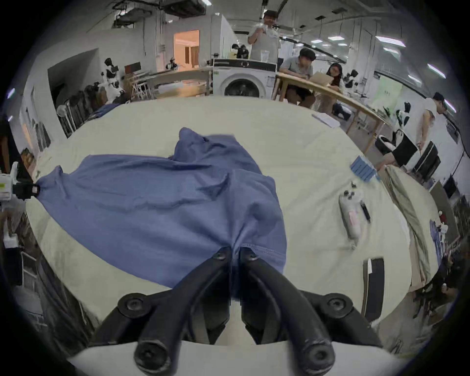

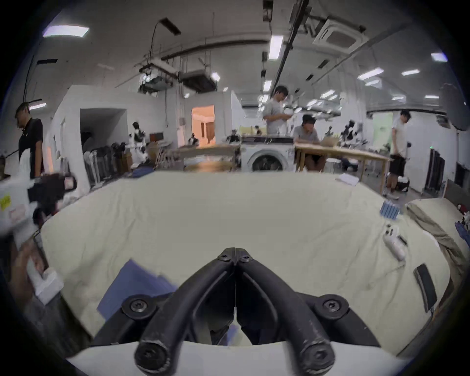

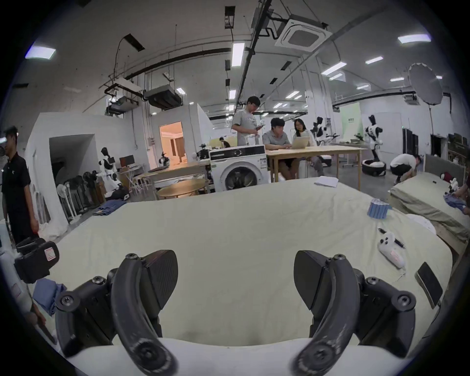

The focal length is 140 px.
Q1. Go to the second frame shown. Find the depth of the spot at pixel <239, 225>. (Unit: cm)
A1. Its depth is about 41.6 cm.

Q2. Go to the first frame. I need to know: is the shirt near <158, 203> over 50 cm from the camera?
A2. no

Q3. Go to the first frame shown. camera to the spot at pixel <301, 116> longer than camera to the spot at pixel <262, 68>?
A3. no

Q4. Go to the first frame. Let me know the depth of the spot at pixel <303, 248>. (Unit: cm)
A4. Somewhere near 21.7 cm.

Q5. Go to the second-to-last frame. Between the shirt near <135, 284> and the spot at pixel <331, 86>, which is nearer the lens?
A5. The shirt near <135, 284> is closer.

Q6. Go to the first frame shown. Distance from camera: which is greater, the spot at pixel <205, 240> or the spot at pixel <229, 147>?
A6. The spot at pixel <229, 147> is further.

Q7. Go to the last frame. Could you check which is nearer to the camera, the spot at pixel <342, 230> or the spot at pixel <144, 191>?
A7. Going with the spot at pixel <342, 230>.

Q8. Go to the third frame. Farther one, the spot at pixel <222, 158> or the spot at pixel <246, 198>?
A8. The farther one is the spot at pixel <222, 158>.

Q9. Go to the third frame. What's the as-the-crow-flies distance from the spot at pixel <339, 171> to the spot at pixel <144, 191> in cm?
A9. About 569.1 cm apart.

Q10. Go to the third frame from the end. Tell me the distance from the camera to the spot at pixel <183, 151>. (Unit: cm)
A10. Roughly 31.4 cm.

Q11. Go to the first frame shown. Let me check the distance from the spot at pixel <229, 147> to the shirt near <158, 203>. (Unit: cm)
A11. Around 20.5 cm.

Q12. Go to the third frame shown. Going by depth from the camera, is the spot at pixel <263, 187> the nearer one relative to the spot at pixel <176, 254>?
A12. no

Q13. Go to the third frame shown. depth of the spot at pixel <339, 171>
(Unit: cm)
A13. Estimated at 299.8 cm.

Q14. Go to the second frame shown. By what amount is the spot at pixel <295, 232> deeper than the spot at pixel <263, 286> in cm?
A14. That's about 29.7 cm.

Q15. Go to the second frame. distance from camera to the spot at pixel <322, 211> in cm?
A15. The camera is 46.4 cm from the spot at pixel <322, 211>.

